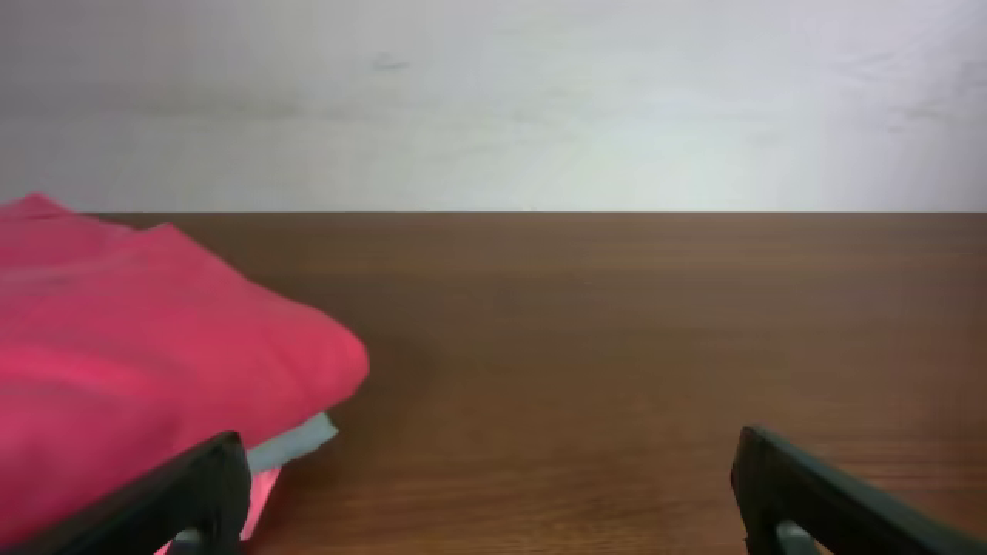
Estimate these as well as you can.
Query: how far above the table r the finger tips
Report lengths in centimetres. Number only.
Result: 17.2
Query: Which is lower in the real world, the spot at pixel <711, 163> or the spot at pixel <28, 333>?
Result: spot at pixel <711, 163>
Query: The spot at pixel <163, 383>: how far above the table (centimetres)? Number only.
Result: 10.8
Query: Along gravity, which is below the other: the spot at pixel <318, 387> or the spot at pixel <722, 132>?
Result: spot at pixel <318, 387>
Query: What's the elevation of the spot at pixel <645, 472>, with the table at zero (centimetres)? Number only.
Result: 0.0
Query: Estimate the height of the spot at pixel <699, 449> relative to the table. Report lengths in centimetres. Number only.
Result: 0.0
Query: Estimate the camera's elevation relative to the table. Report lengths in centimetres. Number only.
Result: 25.0
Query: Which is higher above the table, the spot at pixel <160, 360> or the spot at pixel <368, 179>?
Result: spot at pixel <160, 360>
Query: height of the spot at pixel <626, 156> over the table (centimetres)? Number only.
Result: 7.3
